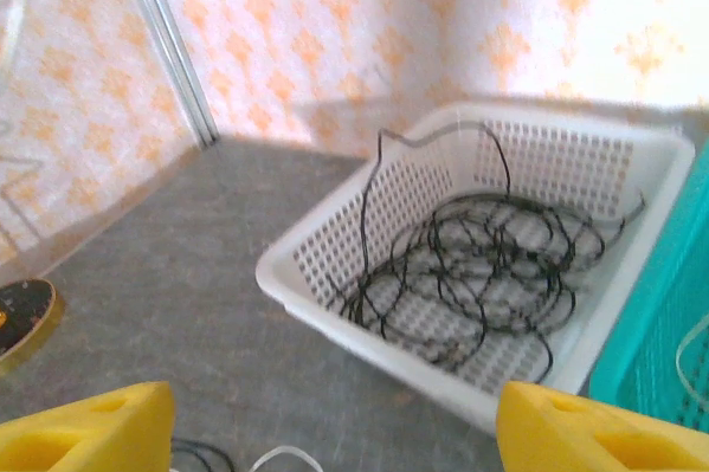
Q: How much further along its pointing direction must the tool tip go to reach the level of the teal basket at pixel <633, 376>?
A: Along the tool axis, the teal basket at pixel <633, 376> sits beyond the tool tip by 0.147 m.
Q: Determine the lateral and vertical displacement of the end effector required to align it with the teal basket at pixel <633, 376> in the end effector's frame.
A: To center the teal basket at pixel <633, 376> on the tool axis, the gripper moves 0.185 m to the right and 0.134 m down.
